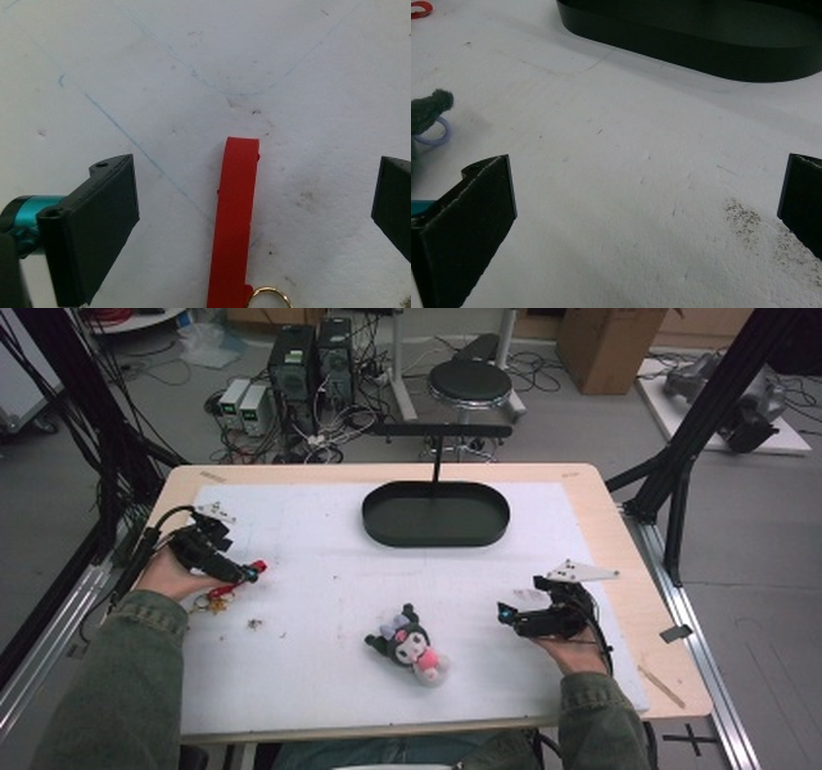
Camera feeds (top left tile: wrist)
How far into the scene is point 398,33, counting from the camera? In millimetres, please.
168 millimetres
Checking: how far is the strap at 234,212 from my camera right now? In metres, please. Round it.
0.13 metres
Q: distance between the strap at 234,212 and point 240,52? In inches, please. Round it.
4 inches
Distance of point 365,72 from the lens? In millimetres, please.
162 millimetres
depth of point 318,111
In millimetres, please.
158 millimetres
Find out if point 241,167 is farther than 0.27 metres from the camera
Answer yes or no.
no
